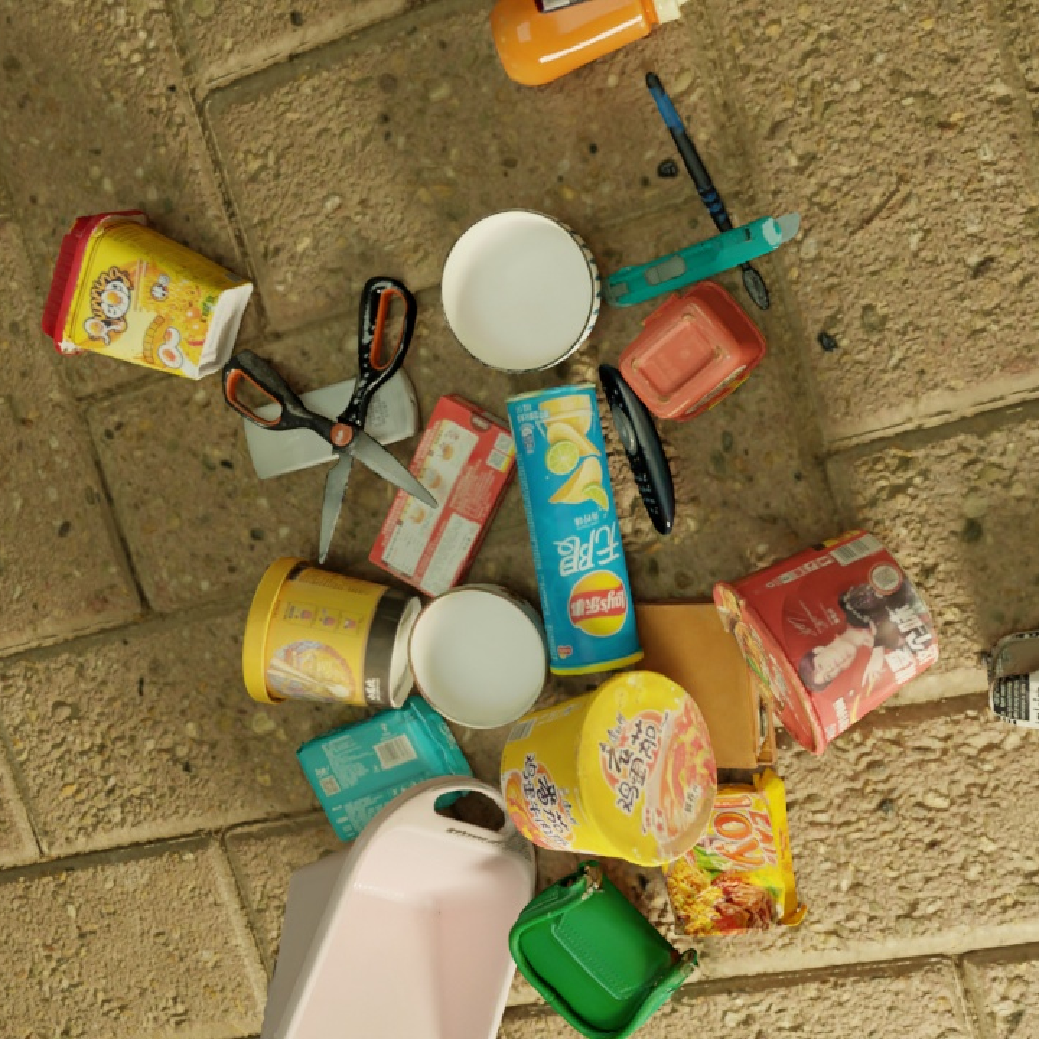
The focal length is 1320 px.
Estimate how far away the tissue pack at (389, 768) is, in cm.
109.8
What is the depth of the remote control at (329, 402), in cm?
106.3
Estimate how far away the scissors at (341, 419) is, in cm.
103.3
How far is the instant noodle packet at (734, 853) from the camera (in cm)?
102.9
